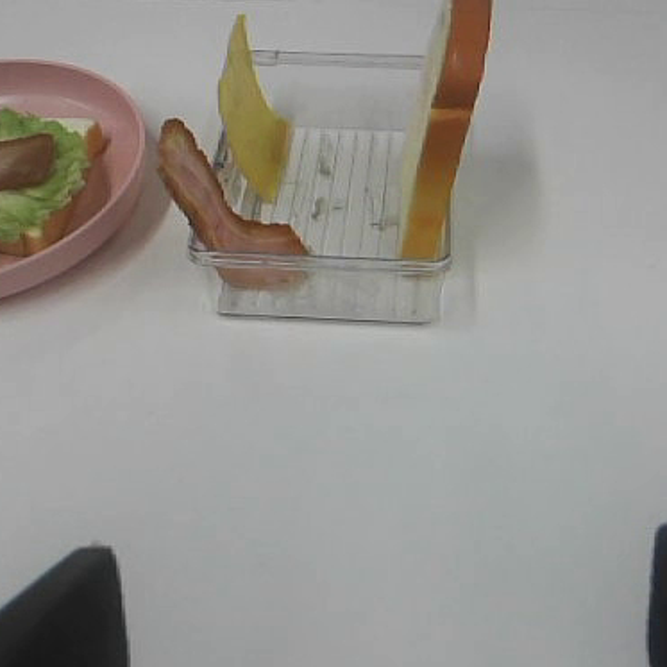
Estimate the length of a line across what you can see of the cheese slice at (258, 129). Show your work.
Actual span ≈ 9.4 cm
Endpoints: (230, 34), (278, 196)
Apparent span = √((278 - 230)² + (196 - 34)²) = 169 px
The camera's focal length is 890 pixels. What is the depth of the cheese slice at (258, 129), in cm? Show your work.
Depth = focal length · actual span / apparent span = 890 · 9.4 / 169 = 49.5 cm
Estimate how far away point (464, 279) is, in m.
0.50
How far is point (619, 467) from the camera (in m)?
0.41
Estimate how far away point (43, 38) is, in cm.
65.8
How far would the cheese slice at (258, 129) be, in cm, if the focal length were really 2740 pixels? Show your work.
Depth = focal length · actual span / apparent span = 2740 · 9.4 / 169 = 152.4 cm
